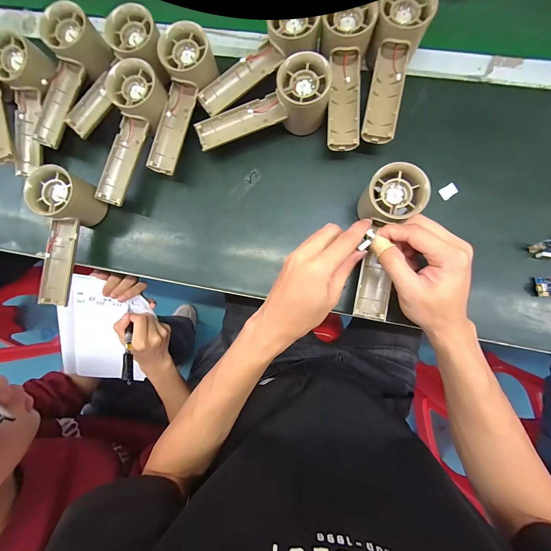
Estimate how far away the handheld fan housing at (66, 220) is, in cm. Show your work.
Edge pixels: (47, 164), (66, 304)
Physical span across the line of sight ≈ 17.3 cm
Apparent span = sqrt((66 - 47)^2 + (304 - 164)^2) = 141 px
Focal length ≈ 240 px
Distance = focal length * physical span / apparent span = 240 * 17.3 / 141 = 29.4 cm
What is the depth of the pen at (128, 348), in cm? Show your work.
Edge pixels: (129, 322), (129, 384)
Physical span across the line of sight ≈ 10.7 cm
Apparent span = 384 - 322 = 62 px
Distance = focal length * physical span / apparent span = 240 * 10.7 / 62 = 41.4 cm
